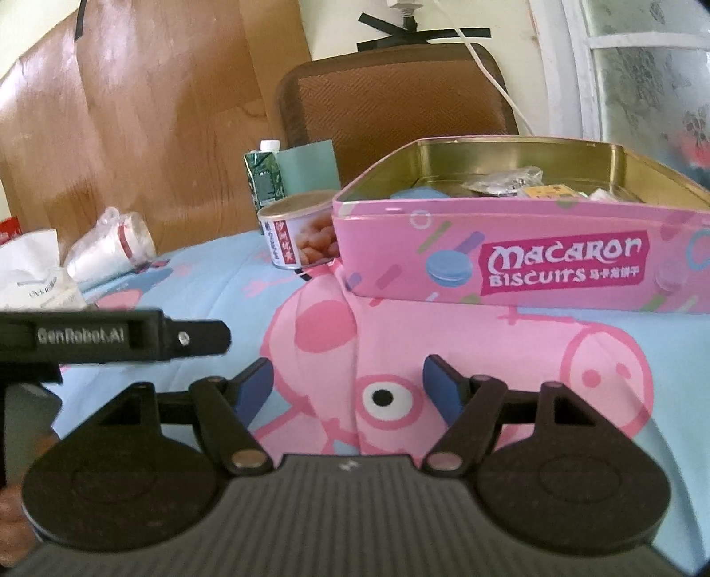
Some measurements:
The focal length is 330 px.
(1) State how much farther from the camera the point at <248, 54> is than the pink tin at <510, 262>. Answer in millimeters. Answer in JSON.
Solution: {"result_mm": 216}
(2) how far away is the point at <196, 405> from the camera in this shot
Answer in millimeters. Answer in JSON.
Solution: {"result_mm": 74}
(3) please estimate depth for the point at <150, 357>
Answer in millimeters. Answer in JSON.
Solution: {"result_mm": 97}
(4) Say which is nearer to the lens: the point at <538, 169> or the point at <224, 70>. Answer in JSON.
Solution: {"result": "point at <538, 169>"}
(5) Find the depth of the point at <338, 79>. Answer in millimeters. Answer in JSON.
Solution: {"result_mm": 412}
(6) In the actual world, the pink tin at <510, 262> is how far from the point at <352, 79> (millimeters)? Answer in JSON.
Solution: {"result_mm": 381}
(7) Does the point at <352, 79> sit beyond the 690 millimeters mark from the camera? Answer in JSON.
Solution: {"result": false}
(8) Distance, the point at <224, 70> to the point at <248, 54> (millimeters)? Answer in JSON.
Solution: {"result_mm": 44}
